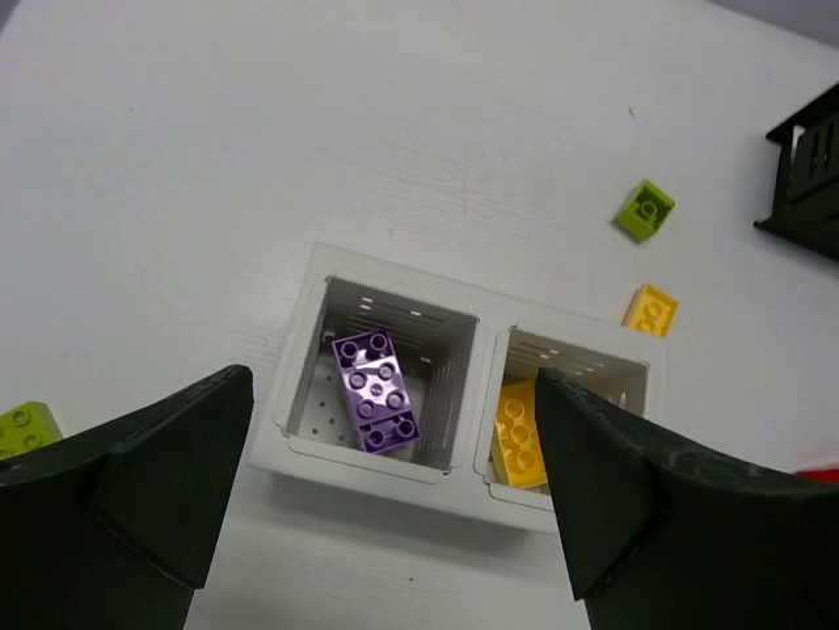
In a per-half count of items, which half's total, left or right, does the lime green lego seen at (643, 217) add to?
Options: left | right

right

Which of the purple lego seen at (369, 366) or the yellow lego seen at (653, 309) could the wrist camera touch with a longer straight move?
Options: the purple lego | the yellow lego

the yellow lego

If this photo were rotated a quarter turn clockwise, would the lime green lego seen at (643, 217) end up below or above the purple lego seen at (369, 366)?
Options: below | above

below

Someone behind the camera has a finger on the yellow lego seen at (653, 309). Should I tell them to slide it left or right to reach the purple lego seen at (369, 366)?
Options: left | right

left

Starting from the middle of the photo, should the arm slide right or left to touch the yellow lego seen at (653, 309)?
Options: right | left

right

If you read the image row by row starting at the top edge, which of the lime green lego seen at (643, 217) or the purple lego seen at (369, 366) comes up first?
Options: the purple lego | the lime green lego

the lime green lego

